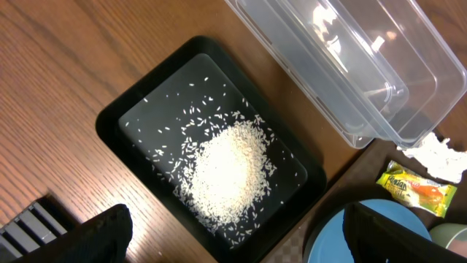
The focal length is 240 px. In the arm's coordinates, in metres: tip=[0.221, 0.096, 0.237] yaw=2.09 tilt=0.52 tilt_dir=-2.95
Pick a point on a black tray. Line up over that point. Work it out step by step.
Black tray: at (147, 110)
Going straight down, the gripper lands at: (203, 161)
Error right in the image ~ -0.078 m
Error up in the image ~ 0.070 m
Image right, in the arm's axes = (cos(yaw), sin(yaw)) = (cos(2.09), sin(2.09)) = (-0.496, 0.868)
Image up, in the arm's axes = (-sin(yaw), cos(yaw)) = (-0.868, -0.496)
Move = error right * image right + error up * image up = -0.078 * (-0.496, 0.868) + 0.070 * (-0.868, -0.496) = (-0.022, -0.102) m
Target = tip + move = (0.221, 0.096) + (-0.022, -0.102) = (0.199, -0.006) m
Length of the move = sqrt((-0.022)**2 + (-0.102)**2) = 0.104 m
Already lined up (within 0.02 m)? 0.104 >= 0.02, so no
